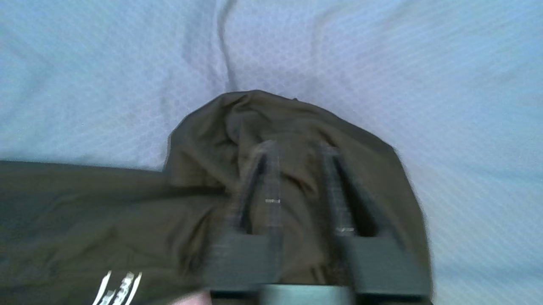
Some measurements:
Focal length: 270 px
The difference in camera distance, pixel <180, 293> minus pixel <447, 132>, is -3.7 cm.
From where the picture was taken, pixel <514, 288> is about 26.0 cm away.
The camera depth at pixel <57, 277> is 22.5 cm.
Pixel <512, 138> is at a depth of 26.5 cm.
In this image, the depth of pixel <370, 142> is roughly 23.7 cm.
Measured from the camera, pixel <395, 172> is 23.6 cm away.
